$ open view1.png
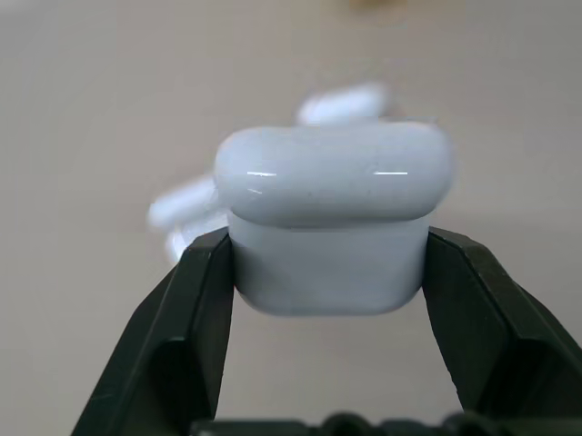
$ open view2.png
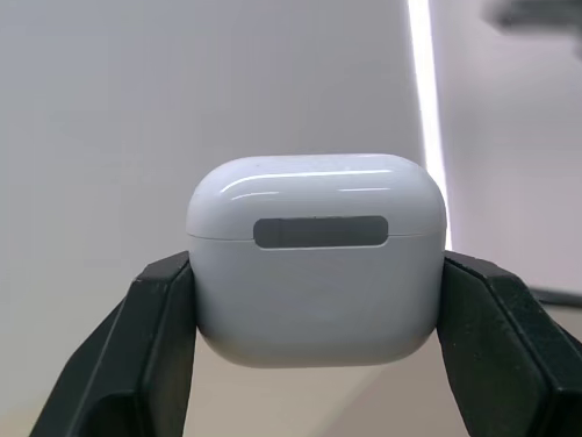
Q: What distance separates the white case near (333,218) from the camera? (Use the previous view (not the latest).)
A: 77 mm
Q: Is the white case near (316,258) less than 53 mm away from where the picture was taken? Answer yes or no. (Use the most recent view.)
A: no
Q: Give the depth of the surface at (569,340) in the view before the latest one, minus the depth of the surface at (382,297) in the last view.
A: -25 mm
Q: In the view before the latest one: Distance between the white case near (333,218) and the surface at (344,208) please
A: 3 mm
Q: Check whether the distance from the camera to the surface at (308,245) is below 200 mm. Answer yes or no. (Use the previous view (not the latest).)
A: yes
